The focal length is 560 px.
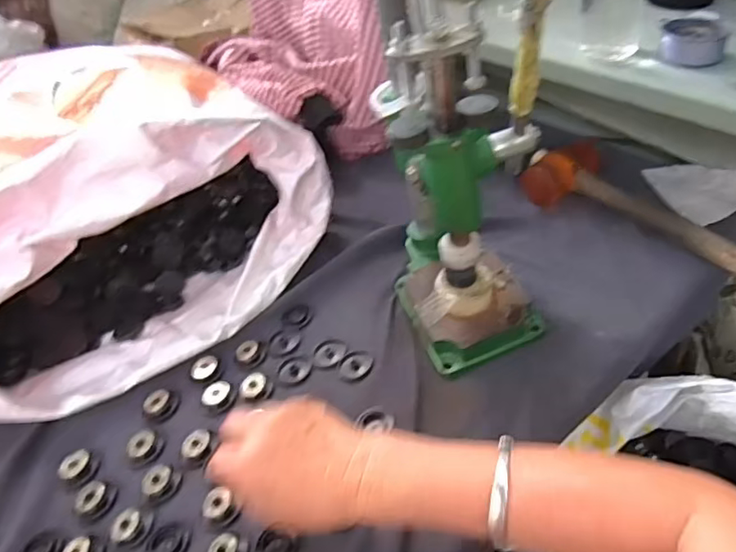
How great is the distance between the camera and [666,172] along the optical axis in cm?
68.6

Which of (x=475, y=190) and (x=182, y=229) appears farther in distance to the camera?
(x=182, y=229)

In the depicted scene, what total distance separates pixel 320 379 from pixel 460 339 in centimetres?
14.6

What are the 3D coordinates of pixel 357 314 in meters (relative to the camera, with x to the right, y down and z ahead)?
(-0.007, 0.041, 0.632)

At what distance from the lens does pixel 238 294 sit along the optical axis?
64.3 cm

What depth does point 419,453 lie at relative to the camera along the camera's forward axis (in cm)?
37.5

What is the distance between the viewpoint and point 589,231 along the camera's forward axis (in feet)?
2.126

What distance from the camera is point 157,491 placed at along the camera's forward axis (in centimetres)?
52.6

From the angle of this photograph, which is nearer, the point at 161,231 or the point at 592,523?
the point at 592,523

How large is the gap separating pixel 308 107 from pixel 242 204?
6.41 inches

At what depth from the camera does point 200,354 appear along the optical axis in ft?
2.028

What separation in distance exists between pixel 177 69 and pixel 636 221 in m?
0.650

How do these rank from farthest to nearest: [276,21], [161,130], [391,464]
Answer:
1. [276,21]
2. [161,130]
3. [391,464]

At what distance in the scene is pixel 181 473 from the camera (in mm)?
537

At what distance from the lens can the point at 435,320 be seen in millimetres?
555

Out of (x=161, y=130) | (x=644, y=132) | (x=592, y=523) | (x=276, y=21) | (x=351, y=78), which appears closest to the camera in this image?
(x=592, y=523)

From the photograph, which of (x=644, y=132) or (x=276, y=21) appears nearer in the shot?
(x=644, y=132)

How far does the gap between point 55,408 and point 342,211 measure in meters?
0.374

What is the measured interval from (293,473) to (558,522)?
0.168 m

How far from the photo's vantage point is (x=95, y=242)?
28.38 inches

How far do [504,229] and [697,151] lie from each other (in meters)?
0.268

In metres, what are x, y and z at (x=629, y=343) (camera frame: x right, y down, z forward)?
(0.259, 0.067, 0.524)

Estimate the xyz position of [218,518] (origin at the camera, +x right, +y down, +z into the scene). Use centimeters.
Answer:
(-11.6, 19.5, 49.5)
